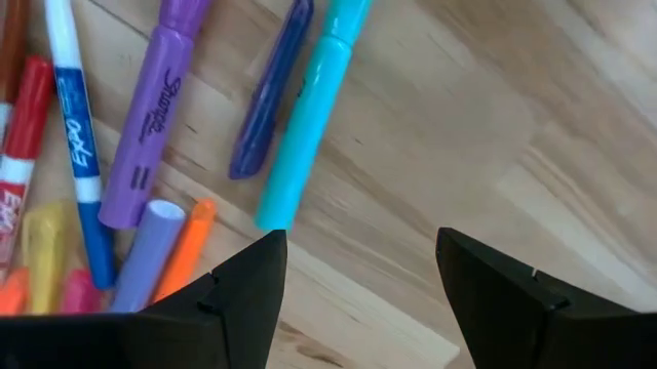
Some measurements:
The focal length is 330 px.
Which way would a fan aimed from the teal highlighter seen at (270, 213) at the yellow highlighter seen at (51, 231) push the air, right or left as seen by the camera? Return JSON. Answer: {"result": "left"}
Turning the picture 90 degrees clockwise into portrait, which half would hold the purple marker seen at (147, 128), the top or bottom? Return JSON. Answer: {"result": "top"}
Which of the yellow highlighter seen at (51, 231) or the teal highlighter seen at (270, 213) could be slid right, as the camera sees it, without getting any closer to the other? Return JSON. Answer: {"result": "the teal highlighter"}
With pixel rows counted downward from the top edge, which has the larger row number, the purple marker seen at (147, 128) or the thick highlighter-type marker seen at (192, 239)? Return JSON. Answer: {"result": "the thick highlighter-type marker"}
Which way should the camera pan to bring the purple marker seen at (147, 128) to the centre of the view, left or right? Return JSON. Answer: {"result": "left"}
